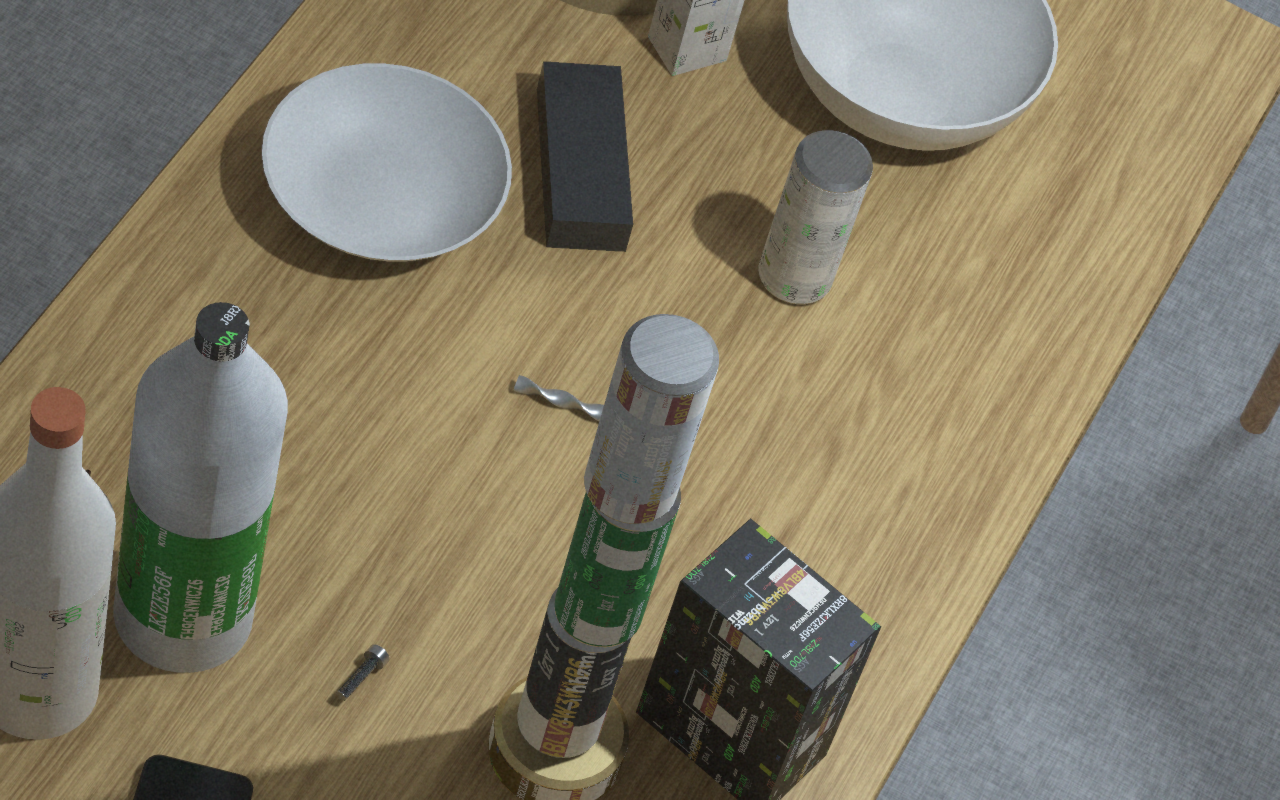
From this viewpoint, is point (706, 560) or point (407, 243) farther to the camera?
point (407, 243)

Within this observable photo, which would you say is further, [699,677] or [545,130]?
[545,130]

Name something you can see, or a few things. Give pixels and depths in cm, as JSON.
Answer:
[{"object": "bowl", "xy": [386, 162], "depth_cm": 255.3}, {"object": "bottle", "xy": [199, 496], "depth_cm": 213.5}]

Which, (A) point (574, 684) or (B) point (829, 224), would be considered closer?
(A) point (574, 684)

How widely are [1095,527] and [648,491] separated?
1.455 m

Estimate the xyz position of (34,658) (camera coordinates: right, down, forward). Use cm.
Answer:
(-35.8, 15.3, 217.4)

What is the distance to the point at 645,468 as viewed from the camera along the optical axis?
2.001 m

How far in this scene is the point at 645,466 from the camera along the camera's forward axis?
1.999 meters

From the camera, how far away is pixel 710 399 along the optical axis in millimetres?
2488

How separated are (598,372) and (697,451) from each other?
8.8 cm

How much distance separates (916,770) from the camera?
3.225 metres

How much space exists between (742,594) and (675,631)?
0.194 ft

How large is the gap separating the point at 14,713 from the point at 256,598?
0.168m

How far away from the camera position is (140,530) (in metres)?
2.191

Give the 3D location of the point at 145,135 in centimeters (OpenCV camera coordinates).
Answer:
(-46.9, -25.1, 348.4)

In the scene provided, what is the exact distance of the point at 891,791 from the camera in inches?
126.33

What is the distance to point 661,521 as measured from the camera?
205.8 cm

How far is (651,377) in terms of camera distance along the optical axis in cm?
194.3
